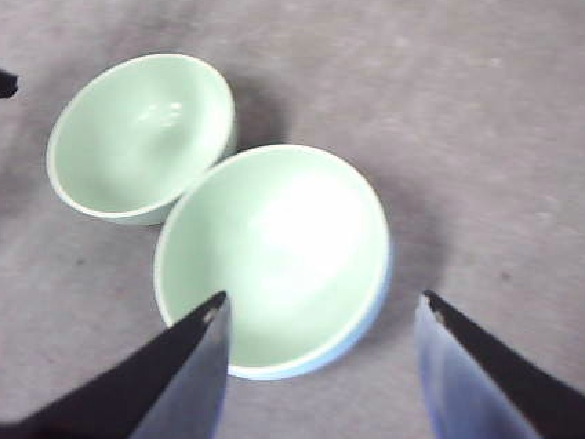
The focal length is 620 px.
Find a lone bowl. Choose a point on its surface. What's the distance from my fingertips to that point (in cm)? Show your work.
Where the fingertips would meet: at (324, 307), depth ≈ 13.4 cm
Lone bowl: at (142, 134), depth ≈ 49.8 cm
Ahead = object depth - fingertip depth = 49.8 - 13.4 = 36.4 cm
Right of the fingertips ≈ -14.6 cm
Down from the fingertips ≈ -6.8 cm
Straight-line distance = √(ahead² + right² + down²) = √(36.4² + (-14.6)² + (-6.8)²) = 39.8 cm
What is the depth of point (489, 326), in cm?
37.0
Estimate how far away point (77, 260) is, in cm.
45.8
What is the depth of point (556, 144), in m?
0.414
